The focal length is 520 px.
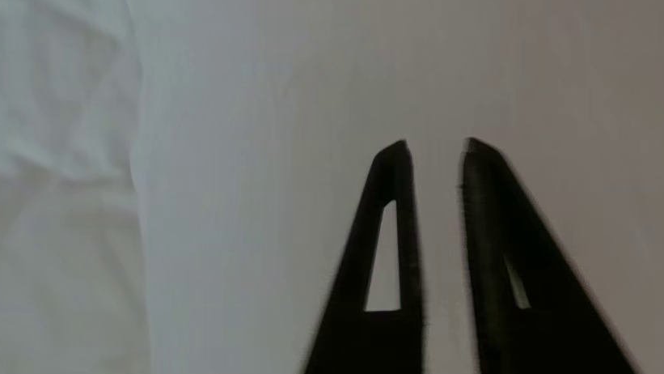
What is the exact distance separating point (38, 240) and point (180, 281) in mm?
94

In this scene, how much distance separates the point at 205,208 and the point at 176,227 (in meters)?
0.022

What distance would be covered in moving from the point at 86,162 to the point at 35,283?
0.269ft

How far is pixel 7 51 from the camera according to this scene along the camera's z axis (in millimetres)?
391

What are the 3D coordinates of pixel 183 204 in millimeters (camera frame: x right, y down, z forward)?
(-97, 11, 361)

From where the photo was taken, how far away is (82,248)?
357 millimetres

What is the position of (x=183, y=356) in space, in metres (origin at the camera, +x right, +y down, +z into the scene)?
(-0.091, 0.105, 0.340)

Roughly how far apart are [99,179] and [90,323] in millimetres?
93

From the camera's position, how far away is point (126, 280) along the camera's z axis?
35.2cm

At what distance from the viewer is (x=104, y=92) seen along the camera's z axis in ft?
1.254

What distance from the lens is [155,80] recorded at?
379 mm

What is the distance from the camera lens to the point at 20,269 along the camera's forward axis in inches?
13.92

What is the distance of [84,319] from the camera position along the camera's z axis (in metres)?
0.346

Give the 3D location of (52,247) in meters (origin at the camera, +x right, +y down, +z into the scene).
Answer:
(-0.177, 0.038, 0.357)

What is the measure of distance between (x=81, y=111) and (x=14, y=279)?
0.116 metres

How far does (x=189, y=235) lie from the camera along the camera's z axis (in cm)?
35.6

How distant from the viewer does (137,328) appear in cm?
34.5

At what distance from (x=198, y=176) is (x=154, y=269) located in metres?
0.066
